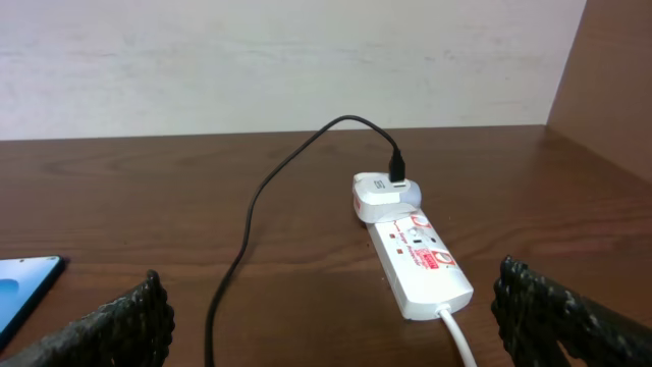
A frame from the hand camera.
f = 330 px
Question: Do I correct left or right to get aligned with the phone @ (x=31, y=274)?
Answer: left

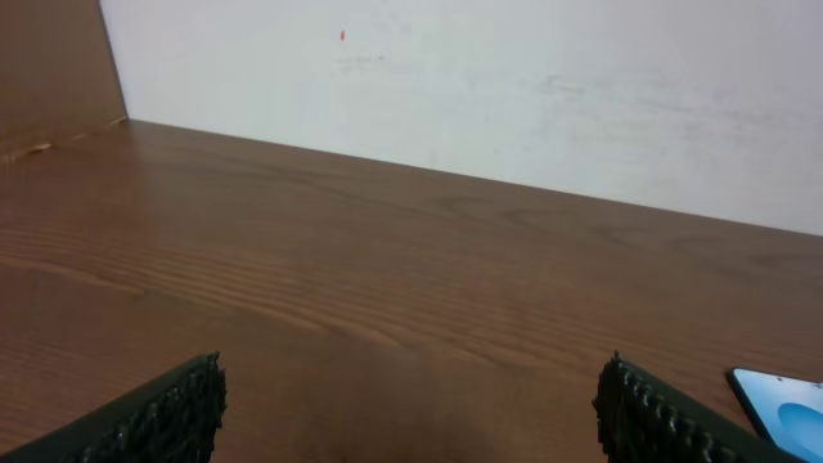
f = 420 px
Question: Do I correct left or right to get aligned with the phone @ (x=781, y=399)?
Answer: right

